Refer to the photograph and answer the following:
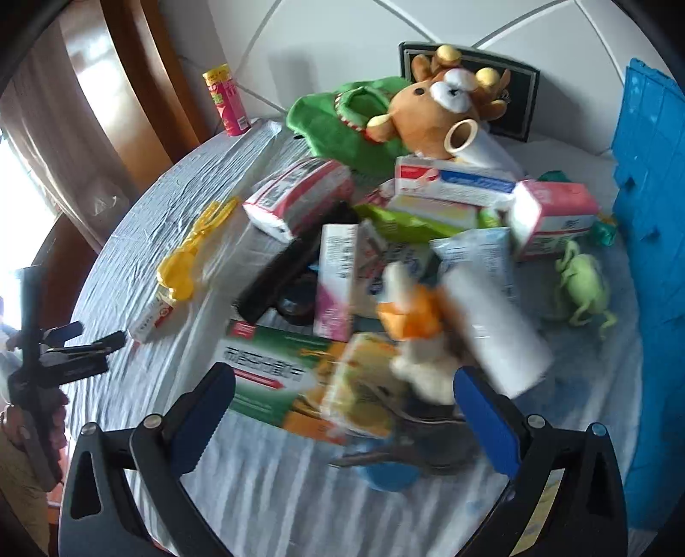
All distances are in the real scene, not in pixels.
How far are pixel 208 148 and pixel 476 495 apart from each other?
32.37 inches

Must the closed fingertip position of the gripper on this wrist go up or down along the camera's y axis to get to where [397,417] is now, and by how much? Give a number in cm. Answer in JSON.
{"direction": "down", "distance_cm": 5.6}

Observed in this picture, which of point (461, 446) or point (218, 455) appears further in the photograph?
point (218, 455)

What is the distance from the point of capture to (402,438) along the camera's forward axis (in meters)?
0.163

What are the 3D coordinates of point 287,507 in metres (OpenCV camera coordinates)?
(-0.046, 0.182, 0.162)

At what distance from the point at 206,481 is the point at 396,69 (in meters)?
0.784

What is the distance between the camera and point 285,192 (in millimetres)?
274

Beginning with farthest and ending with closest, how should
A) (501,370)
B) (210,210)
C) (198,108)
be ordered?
(198,108)
(210,210)
(501,370)

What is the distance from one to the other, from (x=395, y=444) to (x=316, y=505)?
0.089 meters

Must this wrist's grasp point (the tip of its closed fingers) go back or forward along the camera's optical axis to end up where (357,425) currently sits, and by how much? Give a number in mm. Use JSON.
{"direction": "forward", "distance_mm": 41}

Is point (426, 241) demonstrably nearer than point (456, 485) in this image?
No

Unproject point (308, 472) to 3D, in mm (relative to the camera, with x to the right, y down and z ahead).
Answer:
(-28, 150, 178)

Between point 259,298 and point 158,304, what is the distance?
165 mm

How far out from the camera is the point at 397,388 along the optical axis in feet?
0.596

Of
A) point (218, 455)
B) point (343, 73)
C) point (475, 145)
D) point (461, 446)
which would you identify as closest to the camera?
point (461, 446)

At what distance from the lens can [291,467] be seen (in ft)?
0.596

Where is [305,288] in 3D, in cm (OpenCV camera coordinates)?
(-3.4, -0.1, 24.2)

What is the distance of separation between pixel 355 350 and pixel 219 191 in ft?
1.275

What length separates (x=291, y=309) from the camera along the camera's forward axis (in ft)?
0.776

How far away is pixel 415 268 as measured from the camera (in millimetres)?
232

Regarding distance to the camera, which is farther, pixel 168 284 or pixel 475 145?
pixel 168 284

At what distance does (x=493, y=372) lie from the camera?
0.489ft

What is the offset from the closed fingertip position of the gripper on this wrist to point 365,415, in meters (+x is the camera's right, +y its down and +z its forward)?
(0.015, 0.054, 0.045)

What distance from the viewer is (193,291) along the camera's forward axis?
0.964ft

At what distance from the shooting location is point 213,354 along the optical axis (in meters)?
0.246

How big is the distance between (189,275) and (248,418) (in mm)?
182

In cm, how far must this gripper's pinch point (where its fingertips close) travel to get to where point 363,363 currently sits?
6.5
